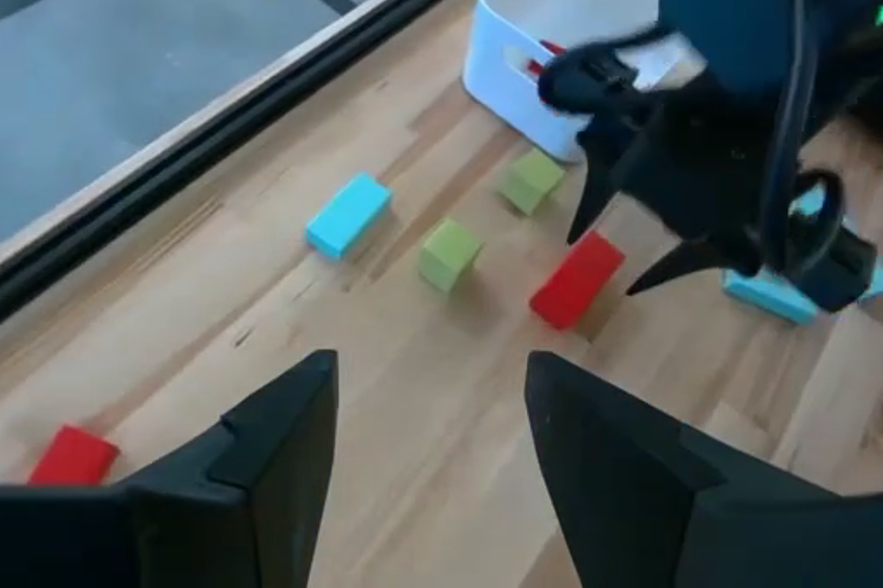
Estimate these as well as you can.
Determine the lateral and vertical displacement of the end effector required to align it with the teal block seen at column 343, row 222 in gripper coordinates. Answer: To center the teal block seen at column 343, row 222 on the tool axis, the gripper moves 4.2 centimeters left and 3.2 centimeters down.
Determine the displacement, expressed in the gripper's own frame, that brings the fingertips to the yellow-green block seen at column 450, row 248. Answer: Measured from the fingertips in gripper coordinates, the yellow-green block seen at column 450, row 248 lies 2.6 centimeters right, 4.4 centimeters down and 23.8 centimeters forward.
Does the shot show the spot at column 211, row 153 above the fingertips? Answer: Yes.
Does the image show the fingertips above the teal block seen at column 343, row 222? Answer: No.
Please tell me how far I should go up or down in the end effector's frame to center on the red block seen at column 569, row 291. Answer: In the gripper frame, the vertical correction needed to align with the red block seen at column 569, row 291 is 7.0 centimeters down.
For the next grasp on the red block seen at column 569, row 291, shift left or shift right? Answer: It's right for the red block seen at column 569, row 291.
